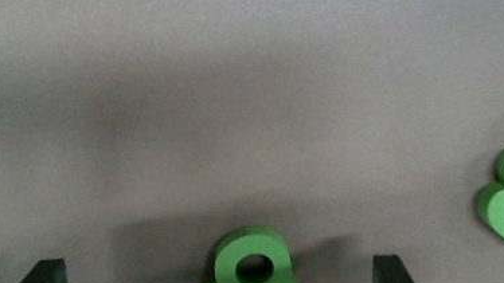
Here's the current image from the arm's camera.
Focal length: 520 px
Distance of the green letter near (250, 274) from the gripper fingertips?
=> approximately 0.010 m
